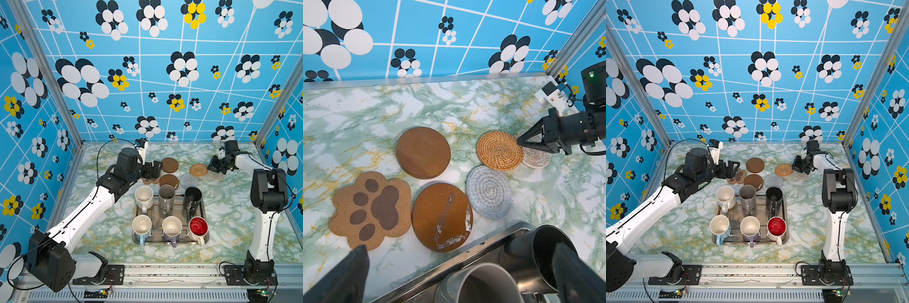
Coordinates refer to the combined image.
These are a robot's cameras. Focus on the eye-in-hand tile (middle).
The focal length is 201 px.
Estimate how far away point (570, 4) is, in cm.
58.2
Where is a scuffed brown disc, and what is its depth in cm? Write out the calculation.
Position in the image: (442, 217)
Opposite edges: (411, 217), (472, 217)
Apparent size = 472 − 411 = 61 px
Real size ≈ 10.8 cm
Depth = focal length × real size ÷ apparent size = 201 × 10.8 ÷ 61 = 35.6 cm
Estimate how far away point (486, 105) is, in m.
0.56
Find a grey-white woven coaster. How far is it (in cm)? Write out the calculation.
Position in the image: (489, 192)
Opposite edges: (465, 183), (511, 202)
Apparent size = √((511 − 465)² + (202 − 183)²) = 50 px
Real size ≈ 10.5 cm
Depth = focal length × real size ÷ apparent size = 201 × 10.5 ÷ 50 = 42.2 cm
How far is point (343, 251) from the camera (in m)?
0.29
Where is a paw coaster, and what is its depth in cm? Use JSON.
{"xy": [371, 209], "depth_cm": 32.4}
